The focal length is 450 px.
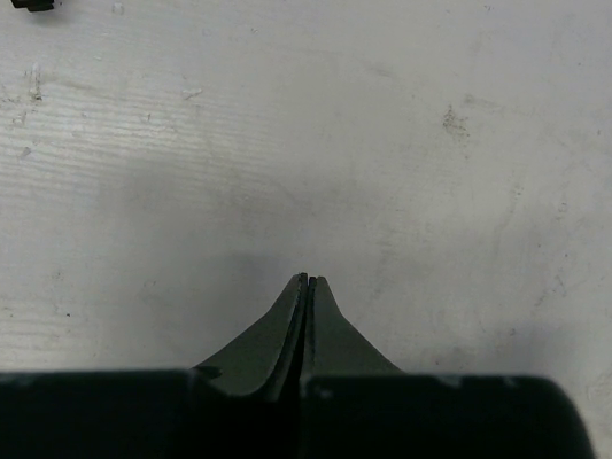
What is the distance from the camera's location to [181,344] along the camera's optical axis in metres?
0.21

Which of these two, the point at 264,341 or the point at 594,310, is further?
the point at 594,310

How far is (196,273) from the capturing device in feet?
0.67

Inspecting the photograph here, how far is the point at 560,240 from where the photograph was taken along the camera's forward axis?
0.27m

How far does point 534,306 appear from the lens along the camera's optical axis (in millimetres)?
268

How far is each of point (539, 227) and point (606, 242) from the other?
2.35 inches

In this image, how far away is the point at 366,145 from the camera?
0.22 meters

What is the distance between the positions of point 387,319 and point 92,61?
181 mm

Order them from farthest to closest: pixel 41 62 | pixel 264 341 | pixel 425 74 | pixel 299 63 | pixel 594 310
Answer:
pixel 594 310 > pixel 425 74 > pixel 299 63 > pixel 41 62 > pixel 264 341

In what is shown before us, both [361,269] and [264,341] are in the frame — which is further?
[361,269]

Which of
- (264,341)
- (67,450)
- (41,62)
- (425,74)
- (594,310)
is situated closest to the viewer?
(67,450)

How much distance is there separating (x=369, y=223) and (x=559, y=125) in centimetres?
13.6

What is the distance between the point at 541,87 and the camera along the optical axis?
253 mm

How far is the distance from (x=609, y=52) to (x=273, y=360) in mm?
298

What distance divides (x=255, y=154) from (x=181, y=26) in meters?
0.06

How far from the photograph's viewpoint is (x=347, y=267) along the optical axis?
0.23 meters

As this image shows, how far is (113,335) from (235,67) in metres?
0.13

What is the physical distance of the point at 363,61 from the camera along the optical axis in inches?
8.62

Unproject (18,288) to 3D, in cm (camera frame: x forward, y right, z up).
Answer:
(18.4, -11.5, -2.4)

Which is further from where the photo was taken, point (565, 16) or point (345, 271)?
point (565, 16)

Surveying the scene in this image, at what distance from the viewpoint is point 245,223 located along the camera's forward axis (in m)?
0.21

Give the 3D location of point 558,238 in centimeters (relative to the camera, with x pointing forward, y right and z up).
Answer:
(26.9, 15.5, -0.5)

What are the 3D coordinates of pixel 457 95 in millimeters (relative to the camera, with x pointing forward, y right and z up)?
(237, 81, 71)
